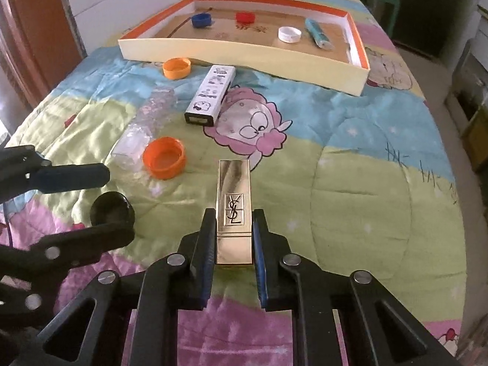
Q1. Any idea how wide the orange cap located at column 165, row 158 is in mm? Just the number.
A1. 30

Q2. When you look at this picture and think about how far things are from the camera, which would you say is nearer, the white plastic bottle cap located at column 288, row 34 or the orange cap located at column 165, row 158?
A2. orange cap

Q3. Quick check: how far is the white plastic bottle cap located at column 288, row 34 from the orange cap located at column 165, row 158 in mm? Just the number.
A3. 232

